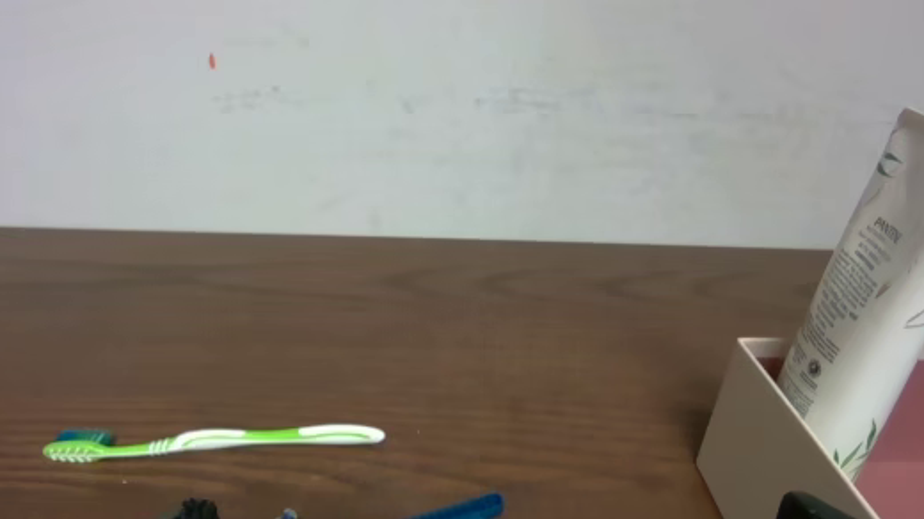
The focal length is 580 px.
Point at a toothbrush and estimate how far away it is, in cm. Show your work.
Location: (82, 445)
Endpoints: (45, 446), (382, 439)
Apparent span = sqrt((382 - 45)^2 + (446 - 439)^2) = 337 px
Physical span ≈ 19.3 cm
Distance from the camera = focal length * physical span / apparent span = 580 * 19.3 / 337 = 33.2 cm
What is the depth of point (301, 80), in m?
0.53
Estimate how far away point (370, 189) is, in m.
0.59
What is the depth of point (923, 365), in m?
0.32
